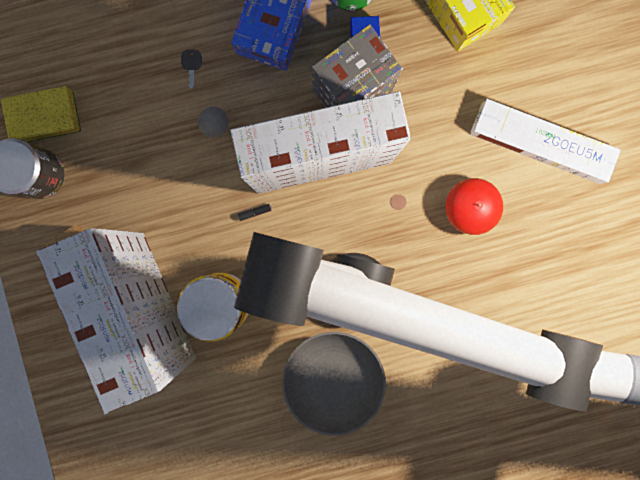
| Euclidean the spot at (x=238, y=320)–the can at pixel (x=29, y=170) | 30.5 centimeters |
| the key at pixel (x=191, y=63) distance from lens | 127.1 centimeters |
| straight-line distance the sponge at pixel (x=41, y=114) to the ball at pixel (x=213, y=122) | 22.0 centimeters |
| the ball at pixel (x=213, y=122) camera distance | 123.4 centimeters |
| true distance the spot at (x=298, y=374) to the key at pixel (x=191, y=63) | 42.9 centimeters |
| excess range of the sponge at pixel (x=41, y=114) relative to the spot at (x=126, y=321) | 26.3 centimeters |
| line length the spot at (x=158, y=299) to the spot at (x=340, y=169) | 27.2 centimeters |
